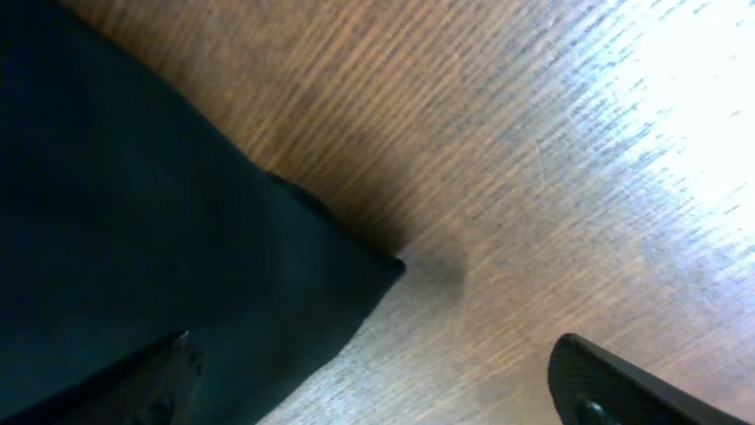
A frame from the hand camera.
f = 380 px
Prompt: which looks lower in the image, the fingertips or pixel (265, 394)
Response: Pixel (265, 394)

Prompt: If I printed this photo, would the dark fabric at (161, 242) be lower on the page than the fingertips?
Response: No

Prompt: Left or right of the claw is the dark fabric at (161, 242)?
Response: Left

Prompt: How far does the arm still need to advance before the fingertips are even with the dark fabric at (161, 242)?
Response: 1.2 inches

